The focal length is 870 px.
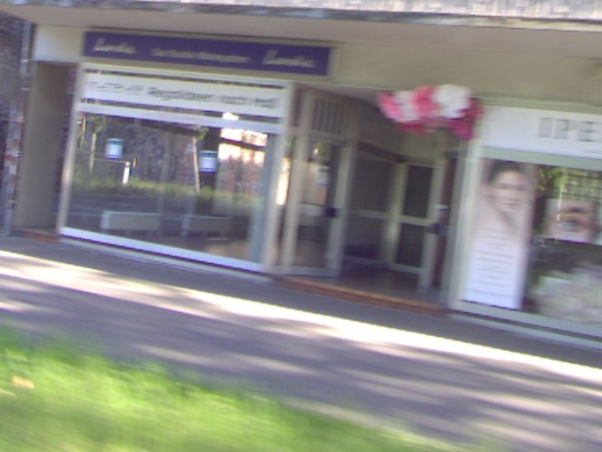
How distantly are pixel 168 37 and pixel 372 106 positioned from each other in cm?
349

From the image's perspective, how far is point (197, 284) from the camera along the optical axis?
1227cm

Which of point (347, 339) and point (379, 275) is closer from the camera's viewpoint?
point (347, 339)

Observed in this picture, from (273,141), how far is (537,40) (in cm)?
401

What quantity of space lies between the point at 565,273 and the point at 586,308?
8.94 feet

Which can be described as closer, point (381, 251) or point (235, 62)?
point (235, 62)

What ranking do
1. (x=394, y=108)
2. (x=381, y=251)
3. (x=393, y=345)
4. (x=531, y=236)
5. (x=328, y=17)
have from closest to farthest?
(x=393, y=345), (x=328, y=17), (x=394, y=108), (x=531, y=236), (x=381, y=251)

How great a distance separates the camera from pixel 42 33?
14.2m

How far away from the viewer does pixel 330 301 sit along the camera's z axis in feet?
40.4

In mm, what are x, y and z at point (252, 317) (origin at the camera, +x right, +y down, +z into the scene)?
(-594, 1031, 10304)

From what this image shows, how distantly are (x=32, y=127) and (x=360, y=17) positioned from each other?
259 inches

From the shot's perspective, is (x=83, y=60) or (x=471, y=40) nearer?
(x=471, y=40)

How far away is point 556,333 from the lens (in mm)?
11682

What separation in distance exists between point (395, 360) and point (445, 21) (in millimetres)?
3954

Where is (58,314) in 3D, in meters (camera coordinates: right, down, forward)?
(-2.49, 0.87, 8.71)

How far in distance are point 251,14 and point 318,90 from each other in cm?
220

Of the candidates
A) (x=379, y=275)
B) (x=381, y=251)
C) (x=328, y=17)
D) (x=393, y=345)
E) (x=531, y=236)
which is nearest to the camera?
(x=393, y=345)

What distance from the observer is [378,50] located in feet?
40.7

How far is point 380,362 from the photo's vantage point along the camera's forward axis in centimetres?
879

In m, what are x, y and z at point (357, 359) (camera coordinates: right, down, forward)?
(0.53, 1.26, 8.80)

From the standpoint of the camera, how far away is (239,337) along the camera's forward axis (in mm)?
8940

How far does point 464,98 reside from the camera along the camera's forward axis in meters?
11.7

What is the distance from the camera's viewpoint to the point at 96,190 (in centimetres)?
2525
